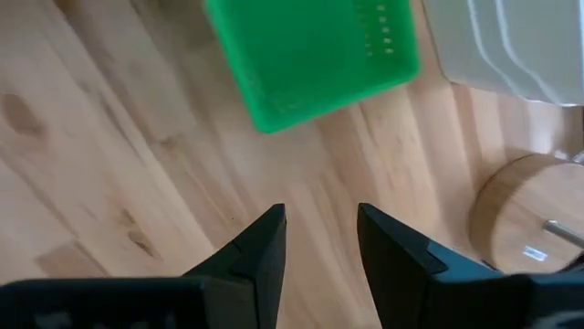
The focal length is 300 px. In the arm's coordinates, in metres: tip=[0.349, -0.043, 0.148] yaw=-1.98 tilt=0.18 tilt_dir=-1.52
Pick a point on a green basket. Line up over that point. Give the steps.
Green basket: at (310, 55)
Spot straight below the gripper: (279, 137)
Error right in the image ≈ 0.025 m
Error up in the image ≈ 0.068 m
Image right, in the arm's axes = (cos(yaw), sin(yaw)) = (cos(-1.98), sin(-1.98)) = (-0.398, -0.917)
Image up, in the arm's axes = (-sin(yaw), cos(yaw)) = (0.917, -0.398)
Move = error right × image right + error up × image up = 0.025 × (-0.398, -0.917) + 0.068 × (0.917, -0.398) = (0.052, -0.050) m
Goal = tip + move = (0.349, -0.043) + (0.052, -0.050) = (0.401, -0.093) m
Distance to move = √(0.052² + (-0.050)²) = 0.072 m
Already lined up (within 0.02 m)? 0.072 ≥ 0.02, so no
